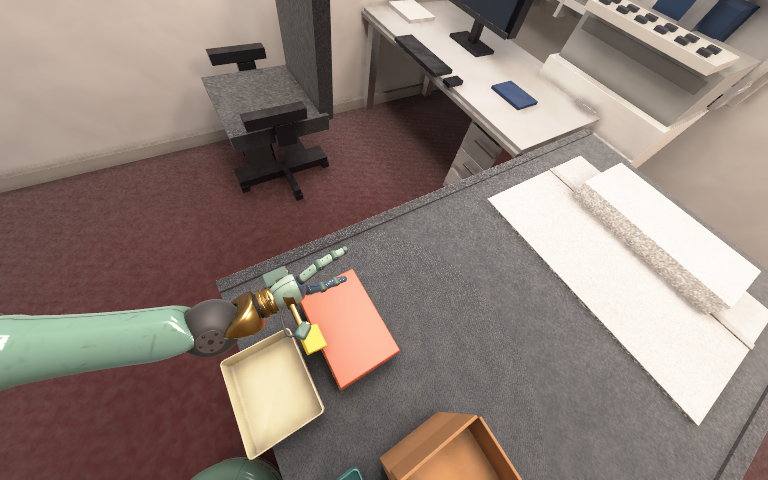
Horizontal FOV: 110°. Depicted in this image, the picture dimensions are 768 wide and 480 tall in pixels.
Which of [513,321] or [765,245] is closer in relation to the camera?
[513,321]

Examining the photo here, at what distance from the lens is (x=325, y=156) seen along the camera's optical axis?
6.428 feet

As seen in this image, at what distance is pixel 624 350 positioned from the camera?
0.859 m

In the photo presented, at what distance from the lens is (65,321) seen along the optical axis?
0.259 m

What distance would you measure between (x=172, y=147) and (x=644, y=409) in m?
2.764

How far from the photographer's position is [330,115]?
1.536 meters

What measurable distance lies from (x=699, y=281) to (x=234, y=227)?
217.2 cm

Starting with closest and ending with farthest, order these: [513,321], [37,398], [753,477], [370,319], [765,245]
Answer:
[370,319], [513,321], [37,398], [753,477], [765,245]

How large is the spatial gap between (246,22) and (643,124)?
2.275 metres

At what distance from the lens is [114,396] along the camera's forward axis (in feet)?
3.936

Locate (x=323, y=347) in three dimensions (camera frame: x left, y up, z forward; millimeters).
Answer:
(145, -258, 650)

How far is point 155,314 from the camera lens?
291 millimetres

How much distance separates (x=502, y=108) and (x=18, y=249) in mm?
2718

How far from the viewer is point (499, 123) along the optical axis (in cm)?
138.1

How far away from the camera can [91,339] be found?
258mm

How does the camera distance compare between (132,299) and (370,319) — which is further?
(132,299)

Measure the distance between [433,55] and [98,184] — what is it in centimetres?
224.8

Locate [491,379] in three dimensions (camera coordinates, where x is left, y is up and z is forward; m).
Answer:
(-0.303, -0.394, 0.765)

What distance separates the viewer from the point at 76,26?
1.296m

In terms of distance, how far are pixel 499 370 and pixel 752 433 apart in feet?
2.433

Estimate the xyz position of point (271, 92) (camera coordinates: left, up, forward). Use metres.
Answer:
(0.637, 0.835, 1.535)

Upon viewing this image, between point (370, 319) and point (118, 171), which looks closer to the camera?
point (370, 319)

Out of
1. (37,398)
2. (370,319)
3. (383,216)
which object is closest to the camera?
(370,319)
